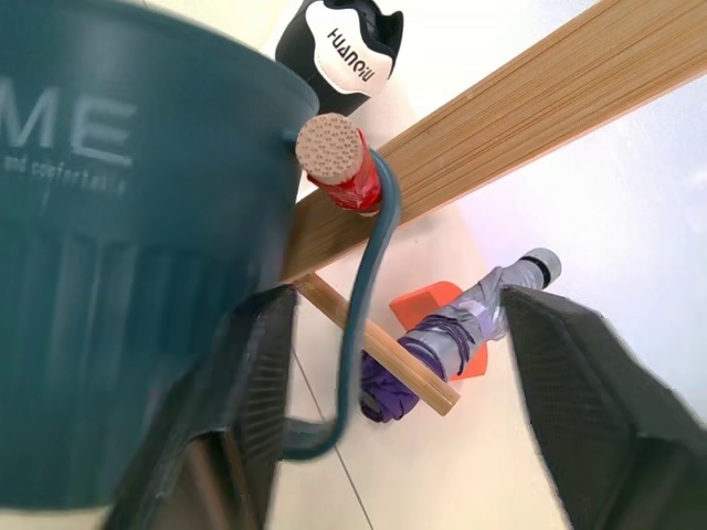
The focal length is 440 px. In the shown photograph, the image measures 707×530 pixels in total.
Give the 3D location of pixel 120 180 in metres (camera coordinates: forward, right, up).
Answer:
(0.086, -0.045, 0.017)

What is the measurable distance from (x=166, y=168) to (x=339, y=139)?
0.119 feet

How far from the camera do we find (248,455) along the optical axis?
65 millimetres

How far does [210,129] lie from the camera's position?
9.4cm

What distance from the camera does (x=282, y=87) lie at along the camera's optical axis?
0.107 m

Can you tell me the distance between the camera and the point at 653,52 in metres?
0.094

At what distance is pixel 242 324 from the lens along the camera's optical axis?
8.2 centimetres

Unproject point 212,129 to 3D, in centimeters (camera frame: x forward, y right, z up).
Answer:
(9.4, -2.9, 2.9)

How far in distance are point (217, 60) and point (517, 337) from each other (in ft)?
0.293

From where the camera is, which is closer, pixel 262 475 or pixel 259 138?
pixel 262 475

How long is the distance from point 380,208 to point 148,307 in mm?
62

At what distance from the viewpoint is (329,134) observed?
3.62 inches

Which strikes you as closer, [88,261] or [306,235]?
[88,261]

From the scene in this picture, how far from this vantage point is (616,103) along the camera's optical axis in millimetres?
100

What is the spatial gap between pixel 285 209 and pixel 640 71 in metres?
0.090

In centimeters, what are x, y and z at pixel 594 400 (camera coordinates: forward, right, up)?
(6.5, 3.7, -2.0)

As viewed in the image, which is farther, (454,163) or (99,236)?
(454,163)

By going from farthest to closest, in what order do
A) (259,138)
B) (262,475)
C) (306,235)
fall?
(306,235), (259,138), (262,475)

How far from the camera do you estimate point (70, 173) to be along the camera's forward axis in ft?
0.274

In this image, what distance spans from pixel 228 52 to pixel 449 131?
0.200 ft

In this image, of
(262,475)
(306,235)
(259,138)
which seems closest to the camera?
(262,475)

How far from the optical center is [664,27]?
92 millimetres

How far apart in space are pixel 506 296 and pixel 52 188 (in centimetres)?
10.0
